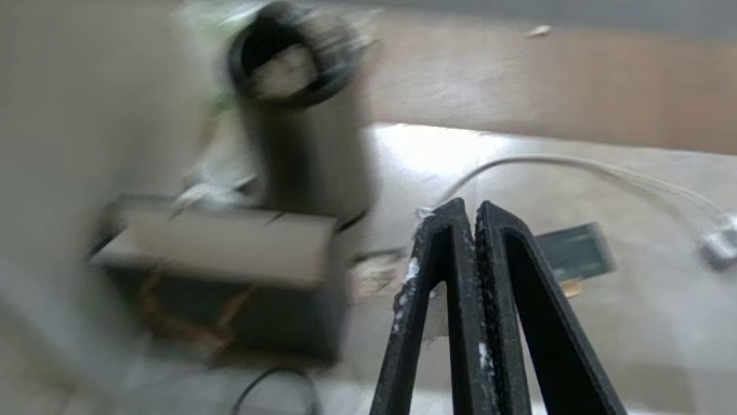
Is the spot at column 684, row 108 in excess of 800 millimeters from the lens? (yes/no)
yes
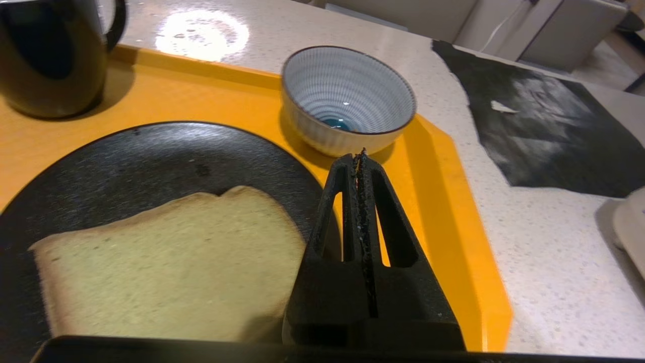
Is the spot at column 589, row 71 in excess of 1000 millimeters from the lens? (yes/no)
yes
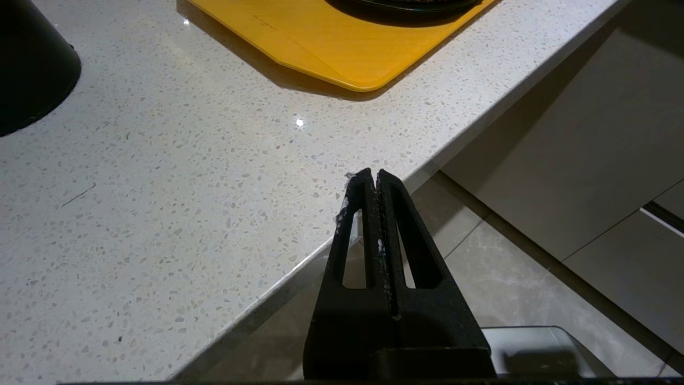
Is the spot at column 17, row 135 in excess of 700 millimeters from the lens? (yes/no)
no
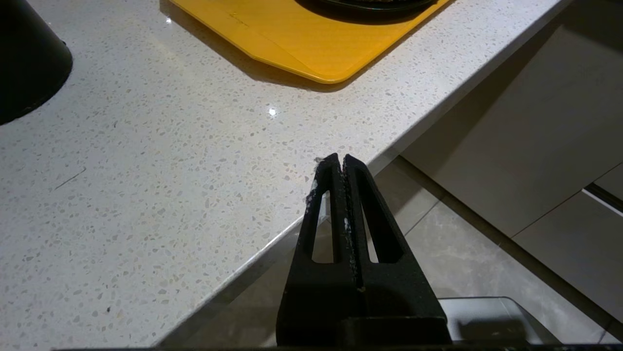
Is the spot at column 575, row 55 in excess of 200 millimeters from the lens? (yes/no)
yes
